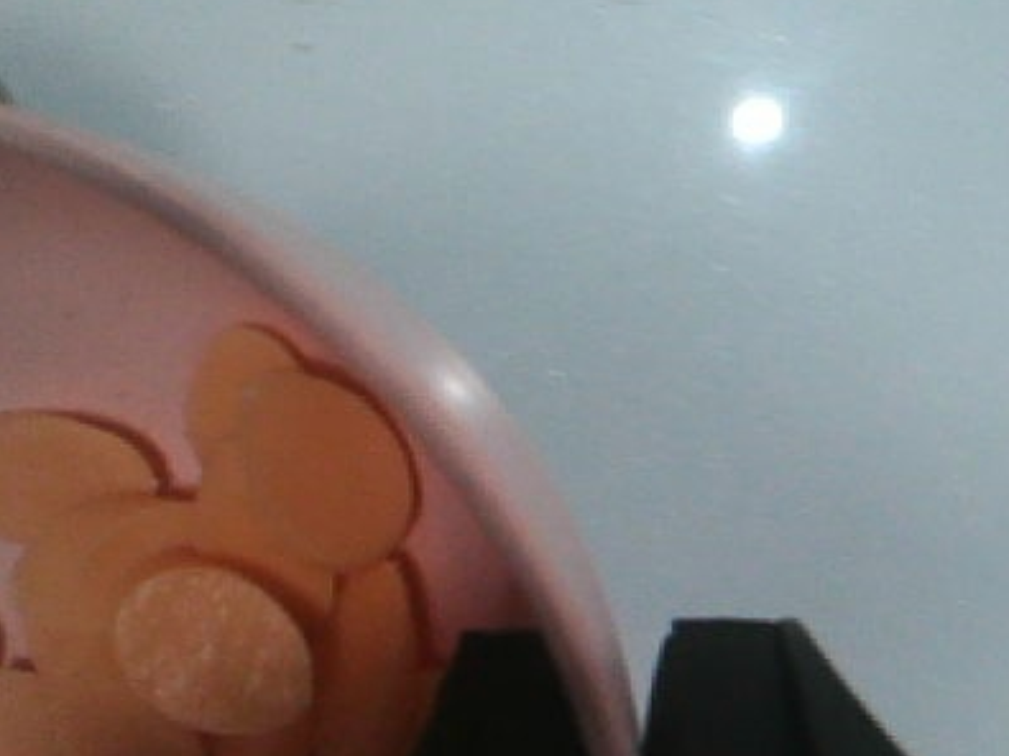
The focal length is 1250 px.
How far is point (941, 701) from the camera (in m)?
0.27
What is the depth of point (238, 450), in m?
0.14
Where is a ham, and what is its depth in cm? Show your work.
Location: (180, 647)
Edge pixels: (118, 659), (306, 644)
Size in pixels = √((306 − 118)² + (659 − 644)²) = 189 px
Real size ≈ 2.1 cm
Distance from the camera = focal length × real size ÷ size in pixels = 1250 × 2.1 ÷ 189 = 13.9 cm
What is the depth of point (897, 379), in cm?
29.6
